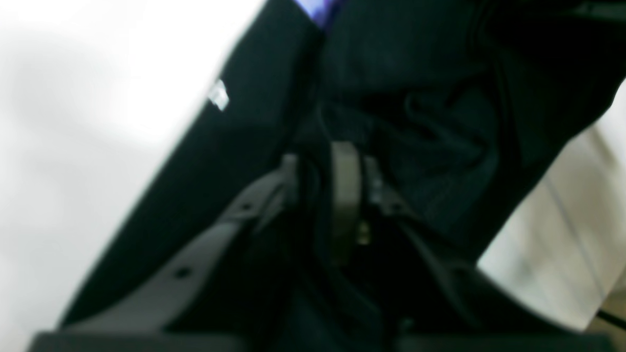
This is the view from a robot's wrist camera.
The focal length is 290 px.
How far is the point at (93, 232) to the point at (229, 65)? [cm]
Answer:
10.7 centimeters
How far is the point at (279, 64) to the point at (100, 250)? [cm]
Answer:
12.7 centimeters
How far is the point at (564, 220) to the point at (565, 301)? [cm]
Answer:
6.9 centimeters
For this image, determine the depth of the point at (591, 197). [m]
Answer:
0.207 meters
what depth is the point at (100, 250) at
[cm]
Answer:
14.6 centimeters
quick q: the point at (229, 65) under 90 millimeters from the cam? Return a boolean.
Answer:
false
